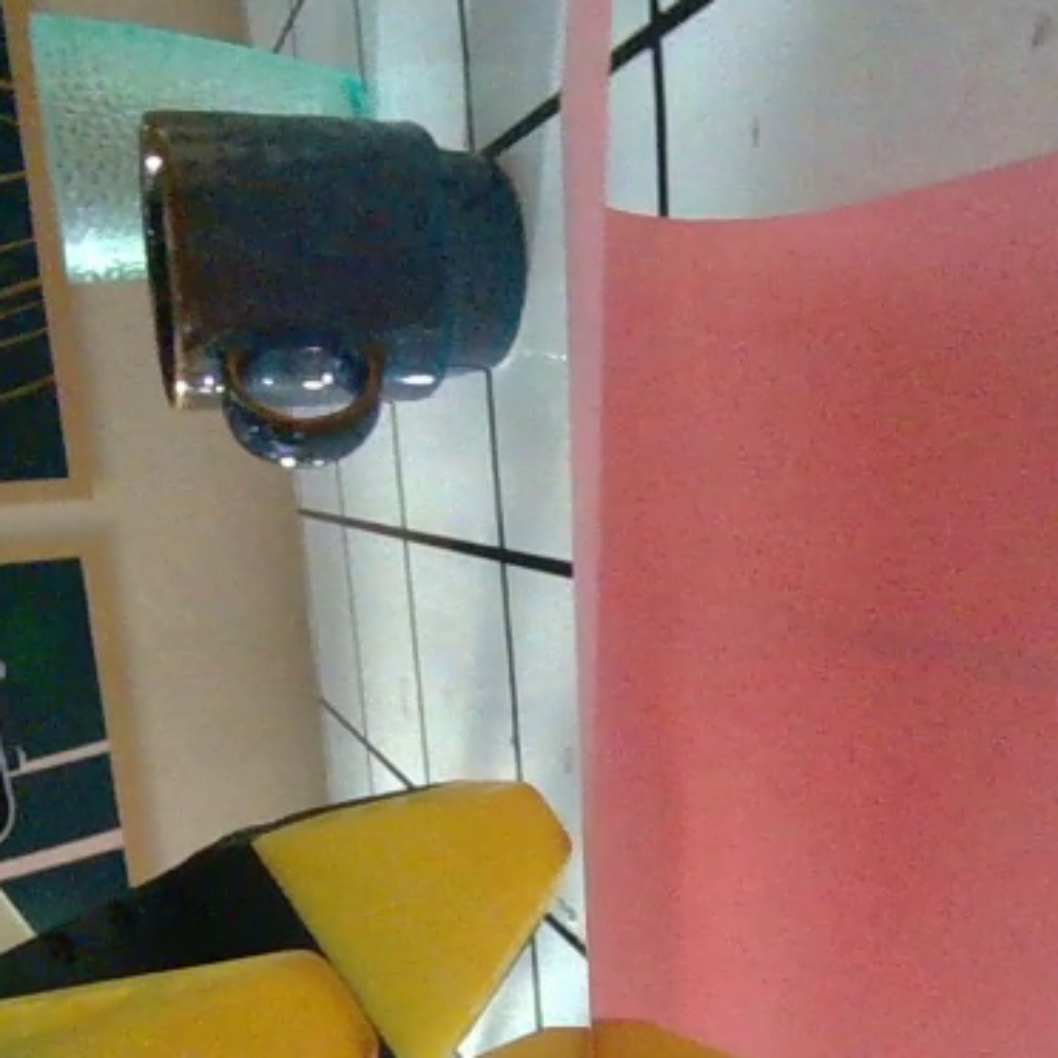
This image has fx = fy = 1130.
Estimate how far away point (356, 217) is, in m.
0.242
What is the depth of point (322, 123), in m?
0.248
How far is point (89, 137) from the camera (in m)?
0.320
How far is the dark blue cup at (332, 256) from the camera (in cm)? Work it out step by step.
Actual size: about 7.5 cm
Opposite edges: (332, 120), (332, 459)
Size in the image = 459 - 120 = 339 px
Depth = focal length * actual size / size in the image = 1130 * 7.5 / 339 = 25.0 cm
